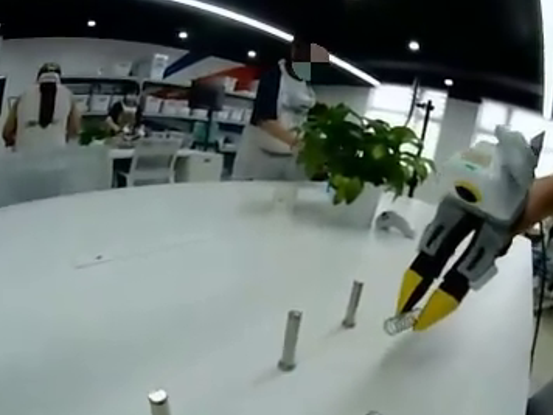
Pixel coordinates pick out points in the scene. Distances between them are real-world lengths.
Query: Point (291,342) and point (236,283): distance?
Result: 18.8 cm
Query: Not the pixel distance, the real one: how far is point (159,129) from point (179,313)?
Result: 509.9 cm
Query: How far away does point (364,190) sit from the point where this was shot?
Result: 87.4 cm
